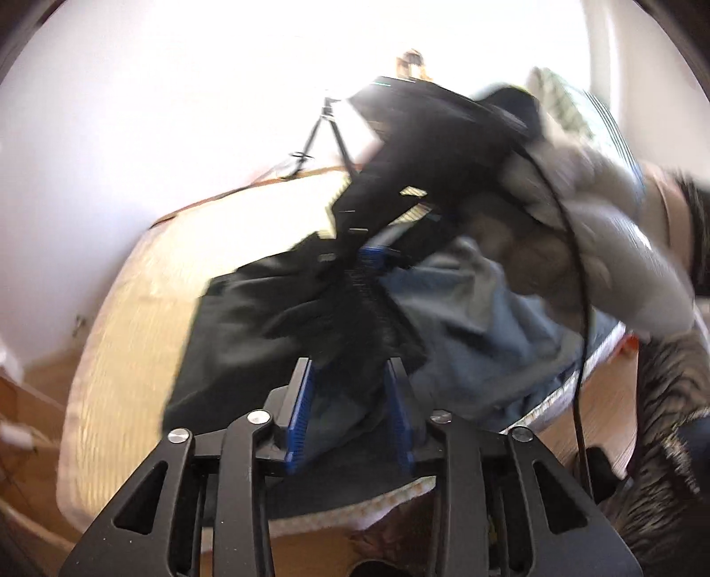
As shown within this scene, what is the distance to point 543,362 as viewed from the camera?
7.11 inches

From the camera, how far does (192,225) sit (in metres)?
0.430

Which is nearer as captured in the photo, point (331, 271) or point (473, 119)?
point (473, 119)

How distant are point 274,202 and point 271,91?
0.301 m

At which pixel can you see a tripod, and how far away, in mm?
[328, 113], 489 mm

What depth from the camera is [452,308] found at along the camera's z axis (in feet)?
0.752

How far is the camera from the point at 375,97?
0.125 metres

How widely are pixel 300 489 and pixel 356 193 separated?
17.1cm

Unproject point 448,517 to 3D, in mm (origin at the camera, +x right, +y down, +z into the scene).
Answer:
(21, 48, 42)

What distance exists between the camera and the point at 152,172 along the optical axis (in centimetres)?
48.4

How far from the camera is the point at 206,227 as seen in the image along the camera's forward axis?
1.361 ft

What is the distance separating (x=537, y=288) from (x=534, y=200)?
41 mm

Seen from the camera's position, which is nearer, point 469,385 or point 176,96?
point 469,385

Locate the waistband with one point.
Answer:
(360, 320)

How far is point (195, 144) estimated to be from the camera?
49.2 centimetres

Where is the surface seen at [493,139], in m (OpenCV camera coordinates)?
(0.064, -0.070, 0.098)

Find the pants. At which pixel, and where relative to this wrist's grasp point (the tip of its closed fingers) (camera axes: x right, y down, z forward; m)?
[466,320], offset (0.096, -0.013, 0.087)

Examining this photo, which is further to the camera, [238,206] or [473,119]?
[238,206]

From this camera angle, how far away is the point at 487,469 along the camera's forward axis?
2.46 inches

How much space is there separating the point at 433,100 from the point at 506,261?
86 mm
